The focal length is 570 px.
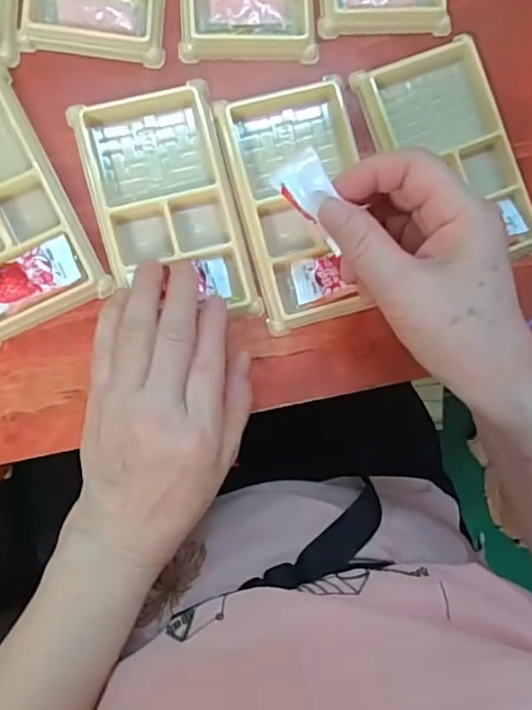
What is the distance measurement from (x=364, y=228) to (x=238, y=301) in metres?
0.091

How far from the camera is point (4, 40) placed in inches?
12.61

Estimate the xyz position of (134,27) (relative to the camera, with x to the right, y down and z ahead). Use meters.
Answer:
(-0.076, -0.188, 0.335)

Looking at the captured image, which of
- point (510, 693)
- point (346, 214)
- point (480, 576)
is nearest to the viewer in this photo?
point (510, 693)

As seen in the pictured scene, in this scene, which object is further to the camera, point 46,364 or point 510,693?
point 46,364

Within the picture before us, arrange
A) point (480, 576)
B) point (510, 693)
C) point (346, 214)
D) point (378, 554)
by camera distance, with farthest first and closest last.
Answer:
point (378, 554) → point (480, 576) → point (346, 214) → point (510, 693)

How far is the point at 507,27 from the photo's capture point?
0.365 metres

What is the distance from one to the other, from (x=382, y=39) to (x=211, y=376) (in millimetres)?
236

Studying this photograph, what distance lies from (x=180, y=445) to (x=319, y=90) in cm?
22.4

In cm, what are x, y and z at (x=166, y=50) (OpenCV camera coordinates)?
(-5.8, -17.6, 33.9)

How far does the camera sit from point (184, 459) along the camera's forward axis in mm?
284

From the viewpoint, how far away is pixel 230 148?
13.22 inches

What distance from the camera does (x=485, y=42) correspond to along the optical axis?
1.189 ft

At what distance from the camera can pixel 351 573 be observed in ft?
1.038

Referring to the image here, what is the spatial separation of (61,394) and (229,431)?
0.101 metres

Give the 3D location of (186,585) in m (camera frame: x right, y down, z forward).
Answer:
(-0.049, 0.143, 0.348)

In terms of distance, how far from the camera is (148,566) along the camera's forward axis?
0.983 feet

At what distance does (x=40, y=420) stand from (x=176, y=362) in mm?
98

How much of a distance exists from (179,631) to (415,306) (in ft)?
0.664

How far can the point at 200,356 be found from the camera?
298 mm

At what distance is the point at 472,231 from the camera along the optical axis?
25.3cm

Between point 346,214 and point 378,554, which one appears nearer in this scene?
point 346,214

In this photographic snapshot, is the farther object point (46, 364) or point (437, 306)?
point (46, 364)
